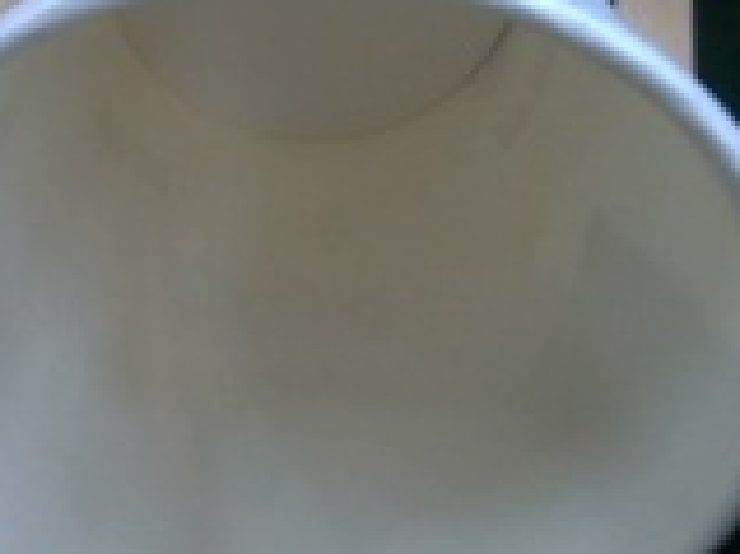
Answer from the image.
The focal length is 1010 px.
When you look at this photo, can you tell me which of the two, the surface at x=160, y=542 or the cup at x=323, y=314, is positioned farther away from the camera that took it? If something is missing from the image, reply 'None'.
The cup at x=323, y=314 is further away.
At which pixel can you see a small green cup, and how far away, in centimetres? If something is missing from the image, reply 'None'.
None
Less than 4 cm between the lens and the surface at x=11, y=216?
Nope.
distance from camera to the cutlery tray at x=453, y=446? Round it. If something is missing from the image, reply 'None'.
None
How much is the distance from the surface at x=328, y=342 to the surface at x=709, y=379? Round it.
It comes to 4 cm.
